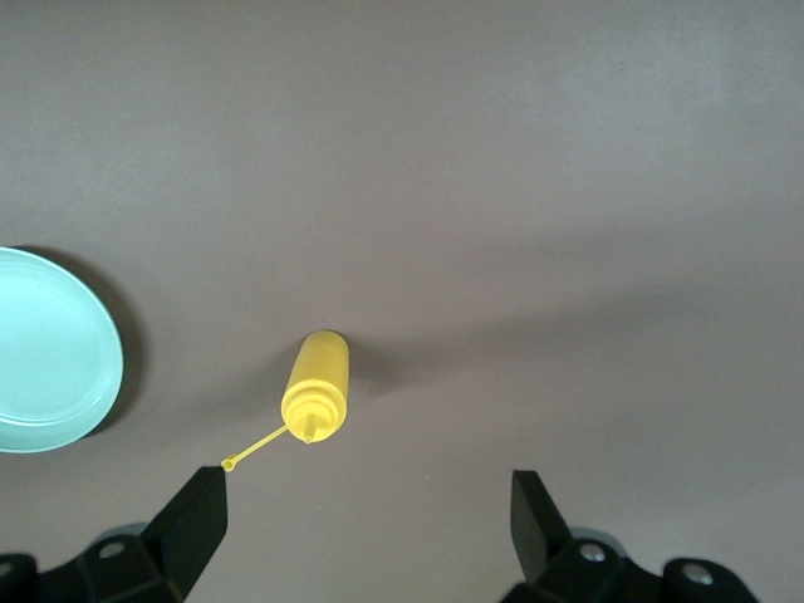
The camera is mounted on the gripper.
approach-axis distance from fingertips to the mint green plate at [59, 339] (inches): 11.9
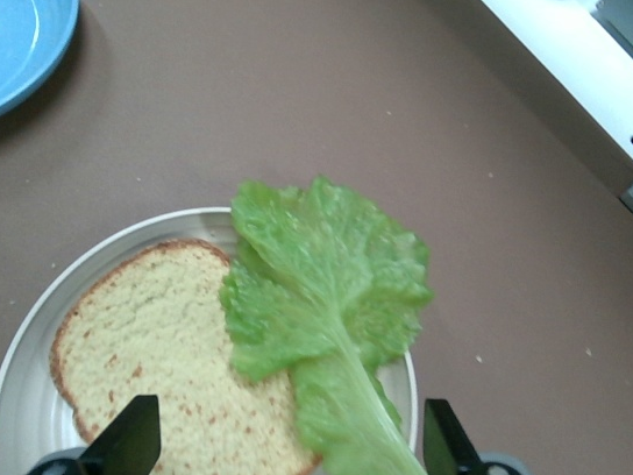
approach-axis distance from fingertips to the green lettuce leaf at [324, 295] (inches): 2.7
